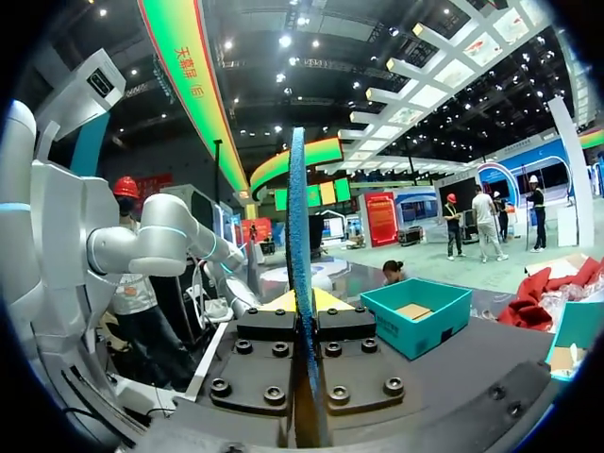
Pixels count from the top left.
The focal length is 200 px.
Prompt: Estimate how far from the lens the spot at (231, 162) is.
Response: 729.7 cm

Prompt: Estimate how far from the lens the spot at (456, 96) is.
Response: 492.1 cm

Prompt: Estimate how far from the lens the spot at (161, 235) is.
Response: 34.4 cm

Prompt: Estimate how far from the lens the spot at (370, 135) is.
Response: 726.9 cm

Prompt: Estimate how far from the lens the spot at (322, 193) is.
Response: 836.8 cm

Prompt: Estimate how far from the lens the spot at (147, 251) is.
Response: 32.2 cm

